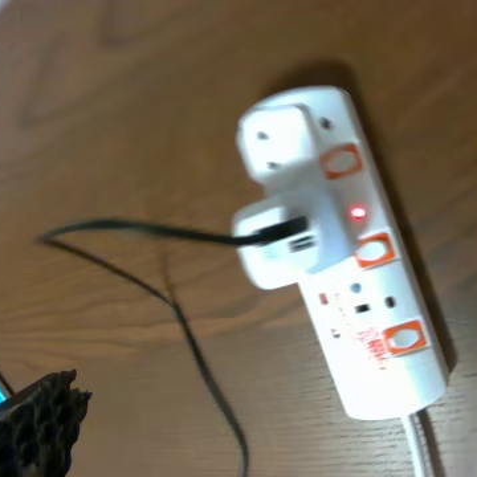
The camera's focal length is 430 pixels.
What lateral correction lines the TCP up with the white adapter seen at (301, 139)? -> right: 1.5cm
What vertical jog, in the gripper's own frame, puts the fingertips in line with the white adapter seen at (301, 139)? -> up: 1.8cm
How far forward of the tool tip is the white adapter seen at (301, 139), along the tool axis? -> 17.9cm
